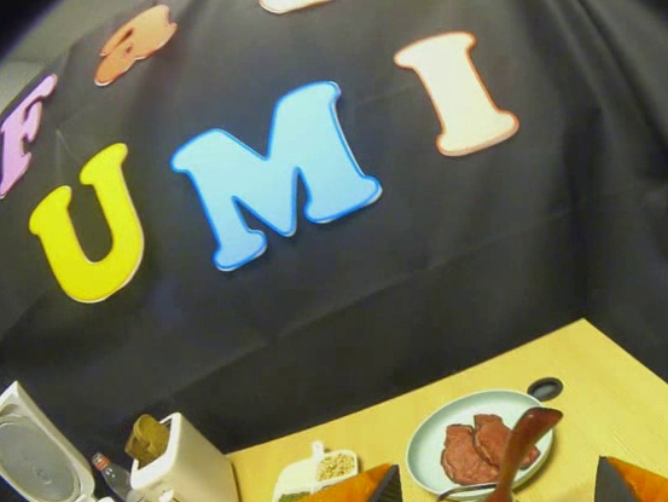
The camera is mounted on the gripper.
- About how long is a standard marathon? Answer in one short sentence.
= A standard marathon is about 42.2 kilometres long.
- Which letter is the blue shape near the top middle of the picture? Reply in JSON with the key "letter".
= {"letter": "M"}
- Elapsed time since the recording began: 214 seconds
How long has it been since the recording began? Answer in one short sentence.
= It has been 214 seconds since the recording began.
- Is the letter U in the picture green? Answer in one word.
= No
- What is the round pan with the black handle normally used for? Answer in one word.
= Cooking
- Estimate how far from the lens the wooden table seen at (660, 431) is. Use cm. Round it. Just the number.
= 28
